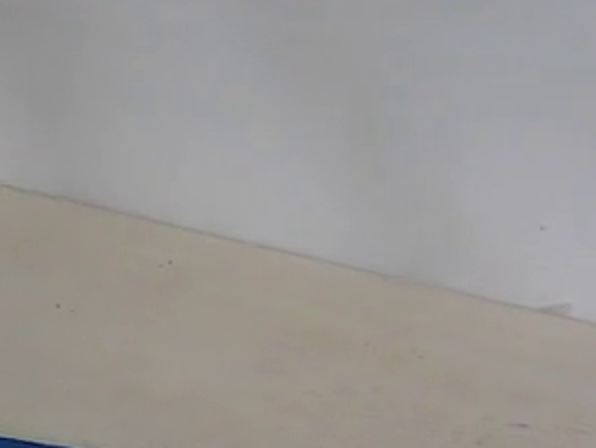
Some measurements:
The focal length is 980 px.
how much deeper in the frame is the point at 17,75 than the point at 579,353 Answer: roughly 19.7 centimeters
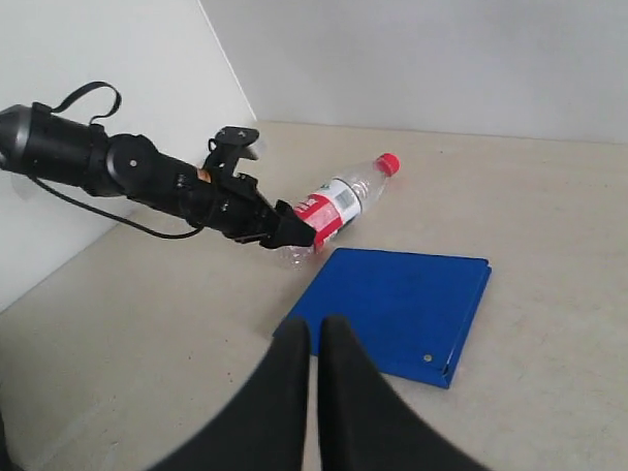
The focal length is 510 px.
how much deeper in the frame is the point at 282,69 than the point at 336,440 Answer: roughly 87.6 centimeters
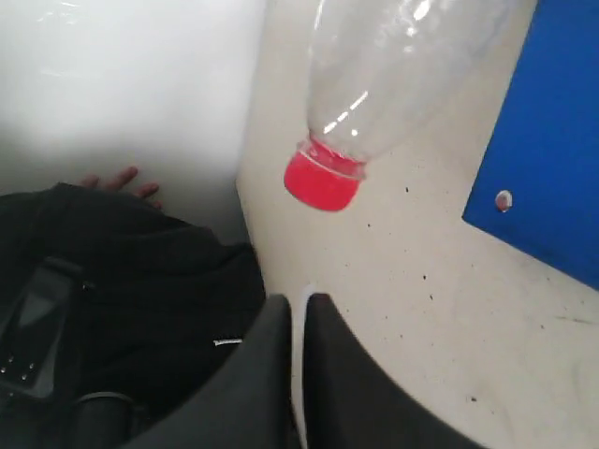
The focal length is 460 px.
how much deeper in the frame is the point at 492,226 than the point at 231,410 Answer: roughly 9.9 centimeters
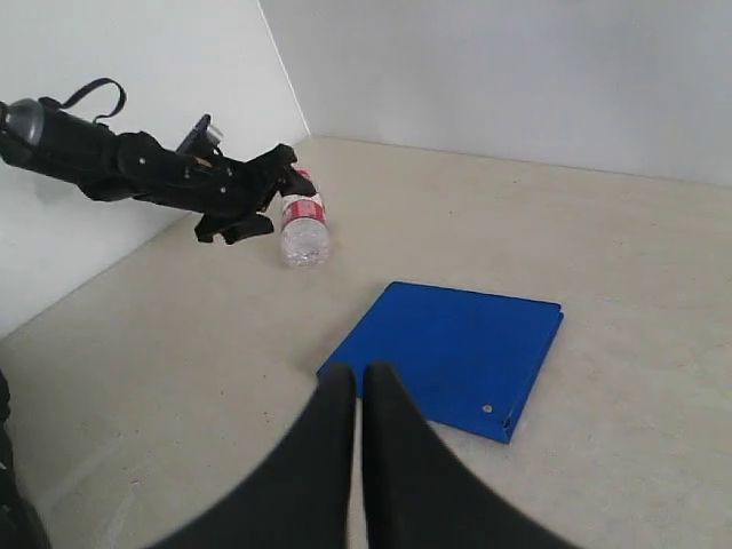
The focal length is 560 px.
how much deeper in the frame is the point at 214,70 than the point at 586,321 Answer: roughly 45.1 centimeters
